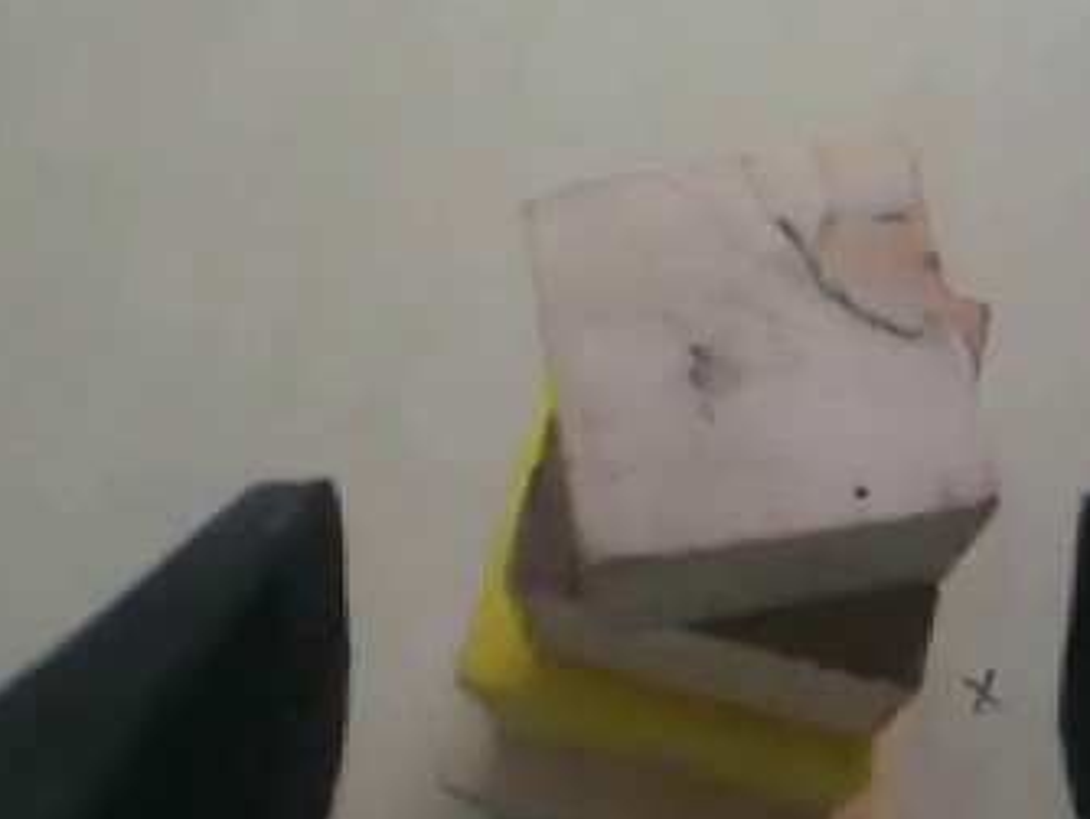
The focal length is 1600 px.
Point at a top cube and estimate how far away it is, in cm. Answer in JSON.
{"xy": [775, 445], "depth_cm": 14.9}
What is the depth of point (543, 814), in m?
0.279
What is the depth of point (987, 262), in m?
0.399
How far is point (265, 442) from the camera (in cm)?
37.7
